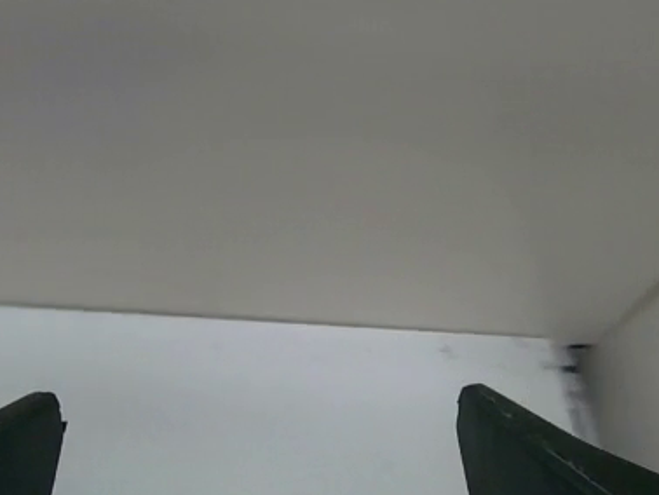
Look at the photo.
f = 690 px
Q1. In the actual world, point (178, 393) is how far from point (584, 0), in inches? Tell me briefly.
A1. The segment joining point (178, 393) and point (584, 0) has a length of 16.1 in.

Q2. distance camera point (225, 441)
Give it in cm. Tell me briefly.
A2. Relative to the camera, point (225, 441) sits at a depth of 54.9 cm.

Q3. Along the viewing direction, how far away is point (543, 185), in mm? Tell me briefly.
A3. In camera coordinates, point (543, 185) has a depth of 544 mm.

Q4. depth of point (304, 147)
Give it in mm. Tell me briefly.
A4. The camera sees point (304, 147) at a depth of 491 mm.

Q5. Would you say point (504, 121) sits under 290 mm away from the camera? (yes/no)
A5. No.

